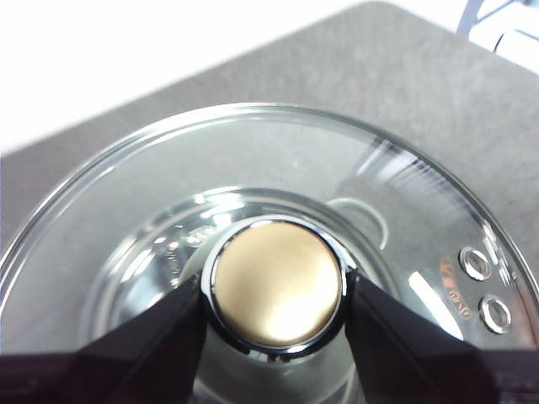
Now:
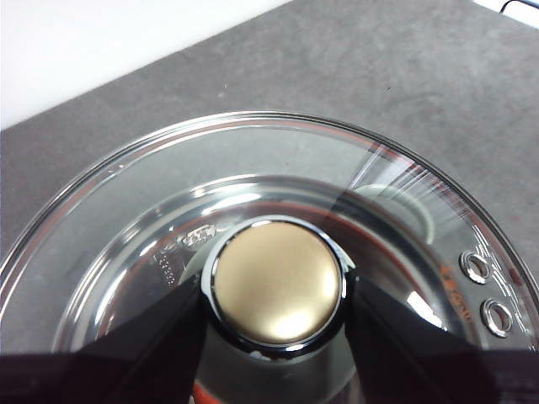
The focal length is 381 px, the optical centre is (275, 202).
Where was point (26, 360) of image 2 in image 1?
on the gripper
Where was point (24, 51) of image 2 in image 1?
[57, 75]
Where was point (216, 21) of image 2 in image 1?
[226, 49]
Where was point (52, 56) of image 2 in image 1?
[81, 79]
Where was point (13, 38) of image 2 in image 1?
[49, 63]
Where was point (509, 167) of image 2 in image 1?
[478, 190]
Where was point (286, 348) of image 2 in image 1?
moved
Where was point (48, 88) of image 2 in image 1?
[76, 106]
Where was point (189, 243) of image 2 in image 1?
[192, 241]
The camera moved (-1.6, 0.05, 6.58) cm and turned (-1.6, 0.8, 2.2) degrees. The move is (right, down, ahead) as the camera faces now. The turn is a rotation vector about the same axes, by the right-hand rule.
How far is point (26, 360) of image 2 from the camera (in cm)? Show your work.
In image 1: it moves with the camera, so can't triangulate
Estimated depth: about 5.7 cm
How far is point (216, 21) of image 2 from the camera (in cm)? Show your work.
In image 1: (226, 49)
Lens distortion: small
With the camera's turn undone = (226, 49) rotated by (1.6, -0.8, -2.2) degrees = (214, 38)
Parallax in y = 38 - 21 = 17 px
Pixels from centre = 38 - 202 = -164 px
Depth = (focal length * move down - pixels from centre * move ahead) / parallax = (381 * 0.05 - (-164) * 6.58) / 17 = (19.05 - (-1079.12)) / 17 = 1098.17 / 17 = 64.6 cm
